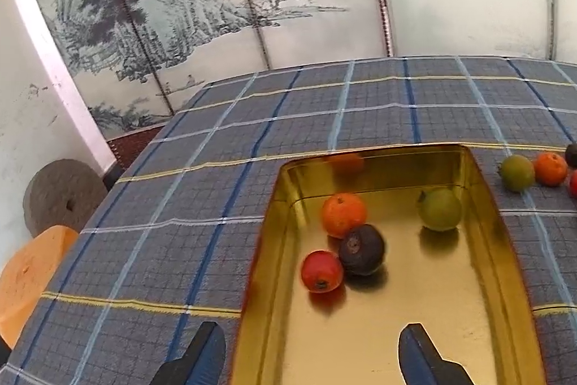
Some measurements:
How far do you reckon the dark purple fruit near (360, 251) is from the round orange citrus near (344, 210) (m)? Roughly 0.043 metres.
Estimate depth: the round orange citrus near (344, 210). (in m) Roughly 0.283 metres.
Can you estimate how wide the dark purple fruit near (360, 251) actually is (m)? Roughly 0.036 metres.
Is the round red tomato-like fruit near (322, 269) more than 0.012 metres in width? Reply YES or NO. YES.
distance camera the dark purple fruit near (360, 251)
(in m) Roughly 0.257 metres.
